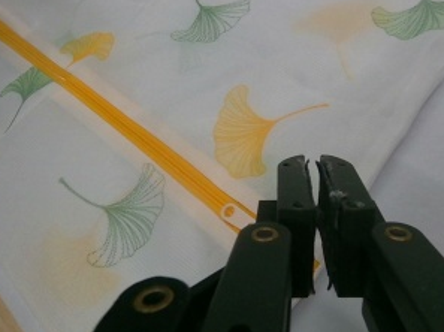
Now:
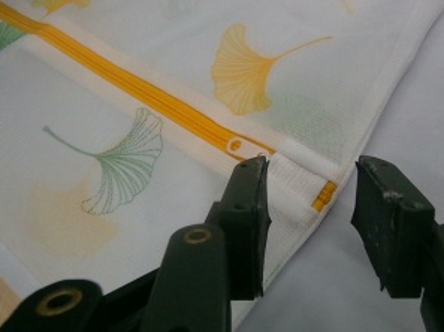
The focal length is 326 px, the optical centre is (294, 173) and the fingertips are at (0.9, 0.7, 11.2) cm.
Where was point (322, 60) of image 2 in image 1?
[318, 127]
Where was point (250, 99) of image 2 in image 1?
[247, 163]
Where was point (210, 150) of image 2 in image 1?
[206, 213]
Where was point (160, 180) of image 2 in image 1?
[159, 238]
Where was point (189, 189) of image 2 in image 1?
[184, 249]
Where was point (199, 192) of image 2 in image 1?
[193, 253]
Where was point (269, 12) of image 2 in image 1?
[272, 73]
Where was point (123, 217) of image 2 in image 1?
[124, 271]
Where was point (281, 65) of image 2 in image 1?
[279, 129]
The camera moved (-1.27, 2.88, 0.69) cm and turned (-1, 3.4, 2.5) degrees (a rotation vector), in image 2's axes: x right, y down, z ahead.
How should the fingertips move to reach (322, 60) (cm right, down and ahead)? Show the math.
Same point in image 1: (318, 127)
Lens distortion: small
Corrected for the turn = (318, 127) rotated by (1, -3.4, -2.5) degrees = (297, 121)
Disparity in y = 121 - 60 = 61 px
Pixels from centre = 121 - 173 = -52 px
Depth = (focal length * move down - pixels from centre * move ahead) / disparity = (326 * 2.88 - (-52) * 0.69) / 61 = (938.88 - (-35.88)) / 61 = 974.76 / 61 = 16.0 cm
Right of the camera = (x - centre x) * depth / focal length = (322 - 294) * 16.0 / 326 = 1.4 cm
Down from the camera = (y - centre y) * depth / focal length = (60 - 173) * 16.0 / 326 = -5.5 cm
From the fingertips = (right, down, depth) - fingertips = (1.4, -5.5, 16.0) - (0.9, 0.7, 11.2) = (0.5, -6.2, 4.8) cm
Between the fingers? no
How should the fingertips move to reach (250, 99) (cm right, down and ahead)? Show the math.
Same point in image 1: (247, 163)
Lens distortion: small
Corrected for the turn = (247, 163) rotated by (1, -3.4, -2.5) degrees = (227, 160)
Disparity in y = 160 - 99 = 61 px
Pixels from centre = 160 - 173 = -13 px
Depth = (focal length * move down - pixels from centre * move ahead) / disparity = (326 * 2.88 - (-13) * 0.69) / 61 = (938.88 - (-8.97)) / 61 = 947.85 / 61 = 15.5 cm
Right of the camera = (x - centre x) * depth / focal length = (250 - 294) * 15.5 / 326 = -2.1 cm
Down from the camera = (y - centre y) * depth / focal length = (99 - 173) * 15.5 / 326 = -3.5 cm
From the fingertips = (right, down, depth) - fingertips = (-2.1, -3.5, 15.5) - (0.9, 0.7, 11.2) = (-3.0, -4.2, 4.3) cm
Between the fingers? no
